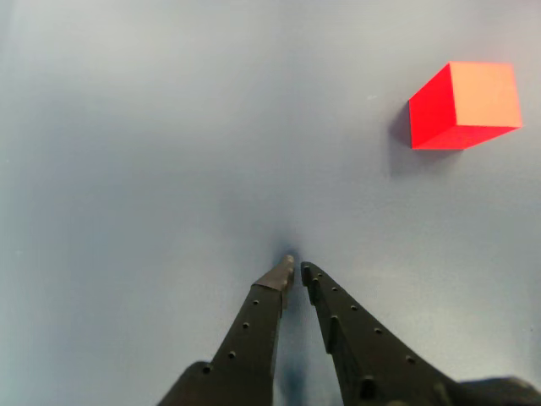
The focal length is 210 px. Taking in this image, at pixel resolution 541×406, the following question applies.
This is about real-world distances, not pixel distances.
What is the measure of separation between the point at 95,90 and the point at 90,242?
11.5cm

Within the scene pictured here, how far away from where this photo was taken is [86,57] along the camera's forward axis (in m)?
0.16

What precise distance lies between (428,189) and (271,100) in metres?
0.12

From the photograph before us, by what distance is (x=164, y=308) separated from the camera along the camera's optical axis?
0.14 meters

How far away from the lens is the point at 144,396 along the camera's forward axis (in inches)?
5.34

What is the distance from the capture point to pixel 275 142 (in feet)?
0.47

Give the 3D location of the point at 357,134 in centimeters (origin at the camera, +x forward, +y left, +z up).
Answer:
(13.7, -6.1, 4.5)

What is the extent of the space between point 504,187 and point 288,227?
0.445 feet

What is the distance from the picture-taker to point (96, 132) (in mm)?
154

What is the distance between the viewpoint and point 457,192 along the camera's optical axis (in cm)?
12.9

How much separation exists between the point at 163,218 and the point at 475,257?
20.0 centimetres

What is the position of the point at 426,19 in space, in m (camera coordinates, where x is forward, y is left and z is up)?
(0.139, -0.111, 0.125)

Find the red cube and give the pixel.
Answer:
[464,105]

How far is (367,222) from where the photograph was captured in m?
0.13

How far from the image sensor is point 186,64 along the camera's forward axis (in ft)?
0.50
